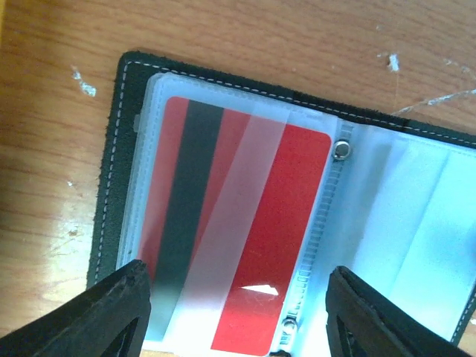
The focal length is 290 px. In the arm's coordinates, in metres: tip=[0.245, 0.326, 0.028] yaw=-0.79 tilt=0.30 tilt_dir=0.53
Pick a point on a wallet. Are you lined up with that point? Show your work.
Wallet: at (245, 186)
Going straight down, the gripper lands at: (240, 267)
Offset right in the picture ≈ 0.002 m
Offset up in the picture ≈ 0.029 m
Picture right, in the arm's axes = (cos(yaw), sin(yaw)) = (cos(-0.79), sin(-0.79)) = (0.704, -0.710)
Picture up, in the arm's axes = (-sin(yaw), cos(yaw)) = (0.710, 0.704)
Move = offset right × picture right + offset up × picture up = 0.002 × (0.704, -0.710) + 0.029 × (0.710, 0.704) = (0.022, 0.019) m
Goal = tip + move = (0.245, 0.326) + (0.022, 0.019) = (0.267, 0.345) m
Distance to move = √(0.022² + 0.019²) = 0.029 m
Lined up (within 0.02 m)? 0.029 ≥ 0.02, so no
